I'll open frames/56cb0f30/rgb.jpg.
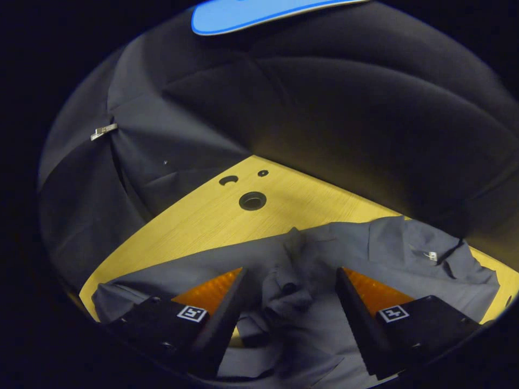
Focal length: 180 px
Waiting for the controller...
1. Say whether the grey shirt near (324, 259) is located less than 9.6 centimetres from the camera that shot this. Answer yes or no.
No.
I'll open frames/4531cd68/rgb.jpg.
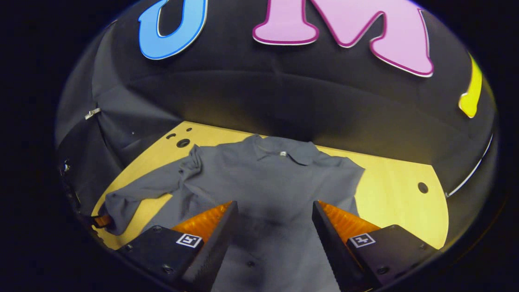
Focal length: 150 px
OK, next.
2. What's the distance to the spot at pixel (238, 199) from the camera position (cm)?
28.8 centimetres.
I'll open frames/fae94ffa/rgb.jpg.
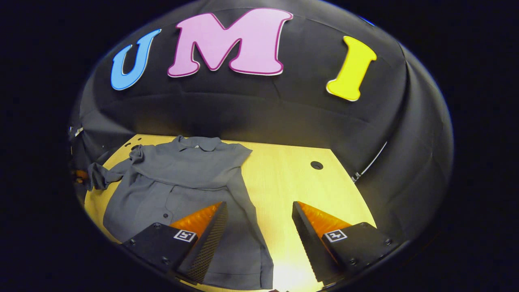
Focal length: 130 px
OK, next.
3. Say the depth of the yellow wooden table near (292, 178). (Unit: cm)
39.8 centimetres.
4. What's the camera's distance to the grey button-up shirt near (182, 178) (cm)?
31.9 centimetres.
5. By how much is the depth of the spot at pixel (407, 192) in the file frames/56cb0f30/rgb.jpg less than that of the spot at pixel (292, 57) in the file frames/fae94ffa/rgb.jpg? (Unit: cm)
8.5 centimetres.
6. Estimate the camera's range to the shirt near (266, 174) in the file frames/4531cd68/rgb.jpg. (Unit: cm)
35.3 centimetres.
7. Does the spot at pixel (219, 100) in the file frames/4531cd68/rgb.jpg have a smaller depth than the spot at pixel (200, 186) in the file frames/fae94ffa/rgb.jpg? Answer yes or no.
No.
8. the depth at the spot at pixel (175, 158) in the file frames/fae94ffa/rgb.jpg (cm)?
39.4 centimetres.
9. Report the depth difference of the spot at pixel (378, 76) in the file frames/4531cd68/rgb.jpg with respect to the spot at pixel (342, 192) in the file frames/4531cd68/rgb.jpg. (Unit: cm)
-10.1 centimetres.
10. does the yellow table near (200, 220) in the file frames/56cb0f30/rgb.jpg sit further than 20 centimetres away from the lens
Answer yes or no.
Yes.
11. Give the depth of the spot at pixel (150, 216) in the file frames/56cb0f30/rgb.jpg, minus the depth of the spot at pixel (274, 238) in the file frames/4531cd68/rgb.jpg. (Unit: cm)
60.2 centimetres.
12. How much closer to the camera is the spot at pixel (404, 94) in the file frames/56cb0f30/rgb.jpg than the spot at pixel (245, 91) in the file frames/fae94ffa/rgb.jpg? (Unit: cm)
27.3 centimetres.
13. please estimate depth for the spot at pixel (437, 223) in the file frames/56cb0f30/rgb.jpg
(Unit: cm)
17.2 centimetres.
